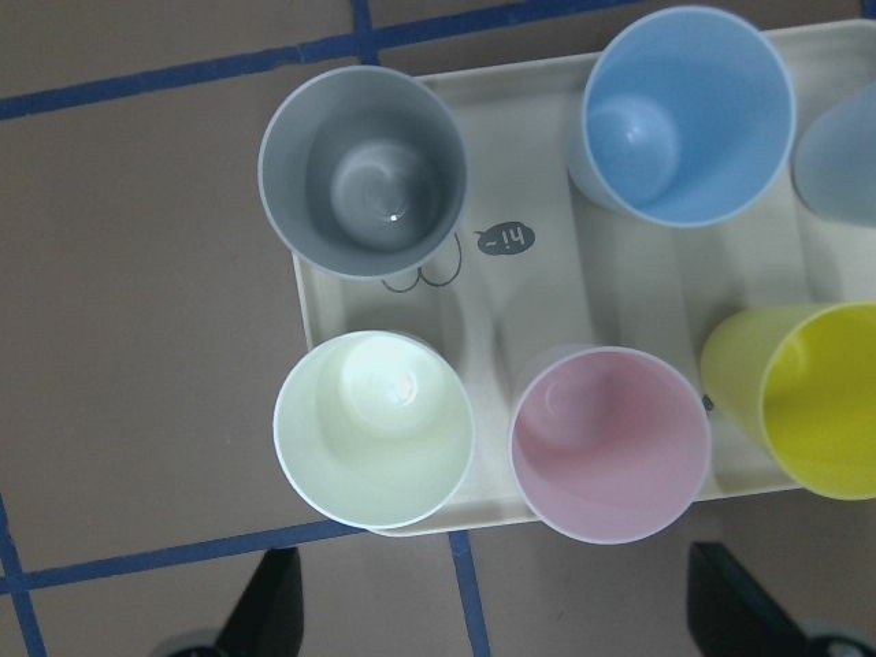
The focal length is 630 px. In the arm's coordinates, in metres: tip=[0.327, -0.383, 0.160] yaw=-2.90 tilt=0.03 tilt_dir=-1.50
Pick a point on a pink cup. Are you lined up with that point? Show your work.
Pink cup: pixel (609, 445)
Going straight down, the gripper lands at: (475, 467)
Offset right in the picture ≈ 0.063 m
Offset up in the picture ≈ -0.005 m (measured parallel to the ground, though from here the point appears above the landing spot)
Picture right, in the arm's axes = (cos(yaw), sin(yaw)) = (cos(-2.90), sin(-2.90)) = (-0.971, -0.239)
Picture up, in the arm's axes = (-sin(yaw), cos(yaw)) = (0.239, -0.971)
Move = offset right * picture right + offset up * picture up = 0.063 * (-0.971, -0.239) + (-0.005) * (0.239, -0.971) = (-0.062, -0.010) m
New position = tip + move = (0.327, -0.383) + (-0.062, -0.010) = (0.265, -0.393) m
Distance to move = sqrt((-0.062)^2 + (-0.010)^2) = 0.063 m
Lined up (within 0.02 m)? 0.063 >= 0.02, so no
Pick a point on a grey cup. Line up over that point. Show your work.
Grey cup: pixel (362, 171)
Going straight down, the gripper lands at: (475, 467)
Offset right in the picture ≈ -0.049 m
Offset up in the picture ≈ 0.121 m
Picture right, in the arm's axes = (cos(yaw), sin(yaw)) = (cos(-2.90), sin(-2.90)) = (-0.971, -0.239)
Picture up, in the arm's axes = (-sin(yaw), cos(yaw)) = (0.239, -0.971)
Move = offset right * picture right + offset up * picture up = -0.049 * (-0.971, -0.239) + 0.121 * (0.239, -0.971) = (0.076, -0.106) m
New position = tip + move = (0.327, -0.383) + (0.076, -0.106) = (0.403, -0.489) m
Distance to move = sqrt(0.076^2 + (-0.106)^2) = 0.130 m
Lined up before the move (within 0.02 m)? 0.130 >= 0.02, so no
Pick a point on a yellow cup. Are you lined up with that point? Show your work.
Yellow cup: pixel (809, 396)
Going straight down, the gripper lands at: (475, 467)
Offset right in the picture ≈ 0.153 m
Offset up in the picture ≈ 0.015 m
Picture right, in the arm's axes = (cos(yaw), sin(yaw)) = (cos(-2.90), sin(-2.90)) = (-0.971, -0.239)
Picture up, in the arm's axes = (-sin(yaw), cos(yaw)) = (0.239, -0.971)
Move = offset right * picture right + offset up * picture up = 0.153 * (-0.971, -0.239) + 0.015 * (0.239, -0.971) = (-0.145, -0.051) m
New position = tip + move = (0.327, -0.383) + (-0.145, -0.051) = (0.182, -0.434) m
Distance to move = sqrt((-0.145)^2 + (-0.051)^2) = 0.154 m
Lined up (within 0.02 m)? 0.154 >= 0.02, so no
